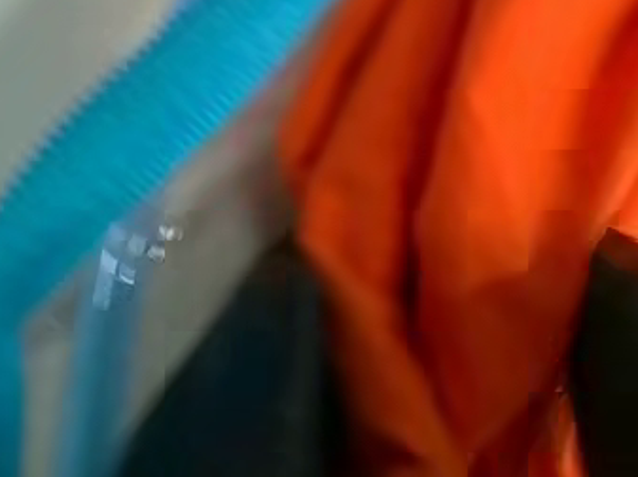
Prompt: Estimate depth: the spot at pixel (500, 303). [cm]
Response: 8.2 cm

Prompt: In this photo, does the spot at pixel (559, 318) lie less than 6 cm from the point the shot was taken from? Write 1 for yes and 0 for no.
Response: 0

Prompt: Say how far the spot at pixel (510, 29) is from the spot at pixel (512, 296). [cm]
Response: 3.0 cm

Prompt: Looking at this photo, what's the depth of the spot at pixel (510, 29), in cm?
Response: 8.2 cm

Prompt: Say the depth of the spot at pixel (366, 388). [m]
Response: 0.078 m

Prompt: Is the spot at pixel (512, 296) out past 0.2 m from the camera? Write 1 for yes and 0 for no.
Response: 0

